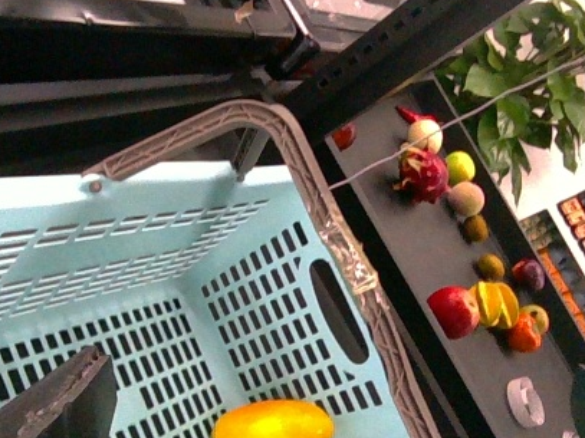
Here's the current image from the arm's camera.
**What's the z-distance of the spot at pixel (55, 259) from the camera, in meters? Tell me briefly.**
Along the camera's viewing axis, the spot at pixel (55, 259) is 0.418m out.

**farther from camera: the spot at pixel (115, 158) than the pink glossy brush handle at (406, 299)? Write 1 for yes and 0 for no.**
I don't see any pink glossy brush handle in this image.

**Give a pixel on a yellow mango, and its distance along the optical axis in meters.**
(272, 434), 0.544m

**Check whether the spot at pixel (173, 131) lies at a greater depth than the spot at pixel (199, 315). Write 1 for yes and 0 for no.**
0

